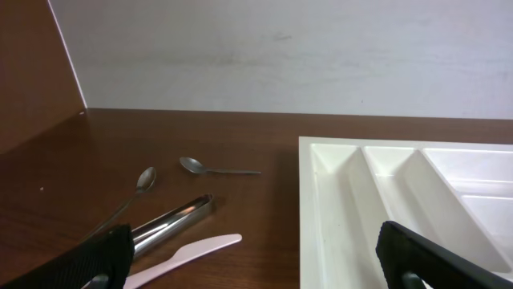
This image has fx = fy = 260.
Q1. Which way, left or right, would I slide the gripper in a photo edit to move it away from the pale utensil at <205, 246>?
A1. Right.

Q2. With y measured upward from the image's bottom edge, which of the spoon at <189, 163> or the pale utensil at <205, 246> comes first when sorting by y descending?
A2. The spoon.

